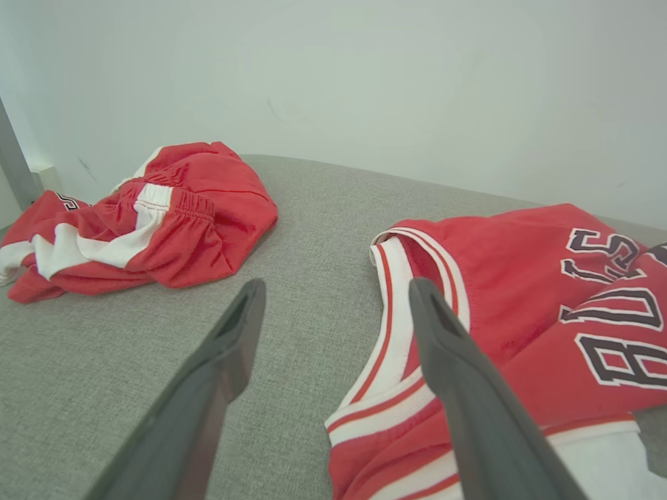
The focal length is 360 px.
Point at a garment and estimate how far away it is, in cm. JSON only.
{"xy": [173, 229], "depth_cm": 23.1}
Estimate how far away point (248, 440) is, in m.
0.177
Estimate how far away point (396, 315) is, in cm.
22.6
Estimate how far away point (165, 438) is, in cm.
6.4
